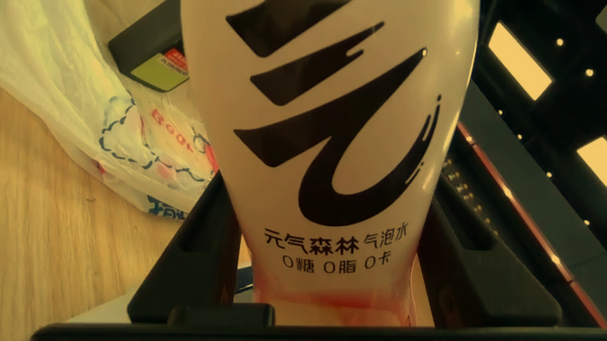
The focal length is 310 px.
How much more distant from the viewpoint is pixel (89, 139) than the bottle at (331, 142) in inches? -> about 4.0 in
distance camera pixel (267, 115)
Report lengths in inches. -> about 2.4 in
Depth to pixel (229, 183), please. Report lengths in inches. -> about 3.1 in
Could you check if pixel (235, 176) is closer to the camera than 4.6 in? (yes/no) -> yes
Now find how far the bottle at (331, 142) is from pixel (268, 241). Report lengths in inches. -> about 1.3 in
